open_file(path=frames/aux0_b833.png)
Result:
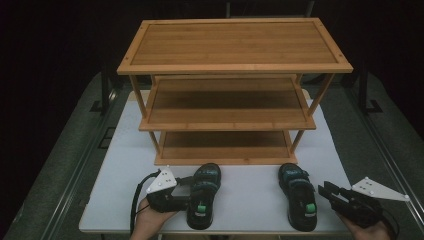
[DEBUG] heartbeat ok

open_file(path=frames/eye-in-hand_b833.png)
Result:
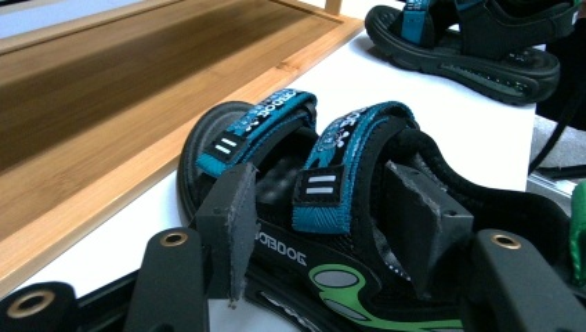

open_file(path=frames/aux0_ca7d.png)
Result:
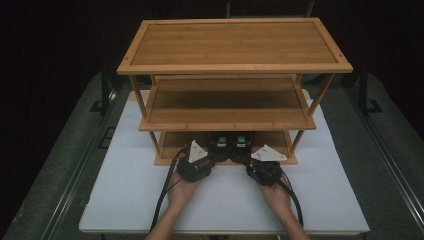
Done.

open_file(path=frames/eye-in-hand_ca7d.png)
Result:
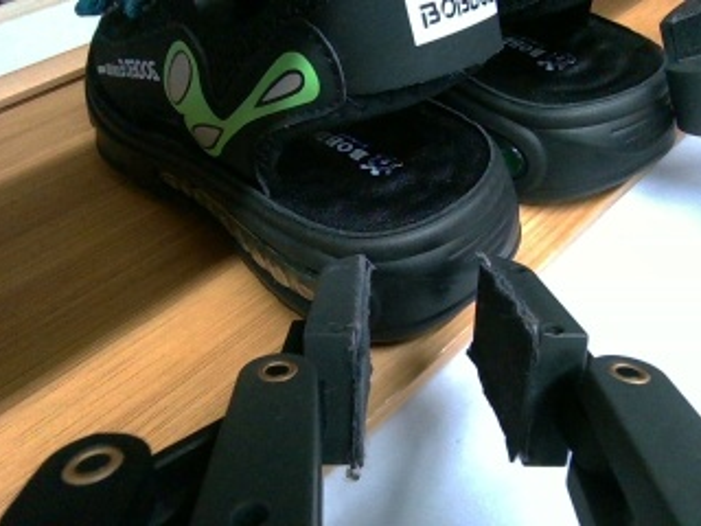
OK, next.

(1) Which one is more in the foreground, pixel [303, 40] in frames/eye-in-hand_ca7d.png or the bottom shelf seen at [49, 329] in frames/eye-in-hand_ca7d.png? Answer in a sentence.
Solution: Of the two, pixel [303, 40] in frames/eye-in-hand_ca7d.png and the bottom shelf seen at [49, 329] in frames/eye-in-hand_ca7d.png, the one nearest the camera is pixel [303, 40] in frames/eye-in-hand_ca7d.png.
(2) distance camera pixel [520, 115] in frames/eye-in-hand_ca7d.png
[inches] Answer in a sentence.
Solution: The camera sees pixel [520, 115] in frames/eye-in-hand_ca7d.png at a depth of 5.3 inches.
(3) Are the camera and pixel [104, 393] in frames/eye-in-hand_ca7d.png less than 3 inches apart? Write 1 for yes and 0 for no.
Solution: 0
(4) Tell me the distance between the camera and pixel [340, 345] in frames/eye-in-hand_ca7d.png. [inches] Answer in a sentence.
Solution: The distance from the camera to pixel [340, 345] in frames/eye-in-hand_ca7d.png is 2.7 inches.
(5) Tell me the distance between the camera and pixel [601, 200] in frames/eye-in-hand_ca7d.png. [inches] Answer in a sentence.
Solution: Measured from the camera, pixel [601, 200] in frames/eye-in-hand_ca7d.png is 5.8 inches away.
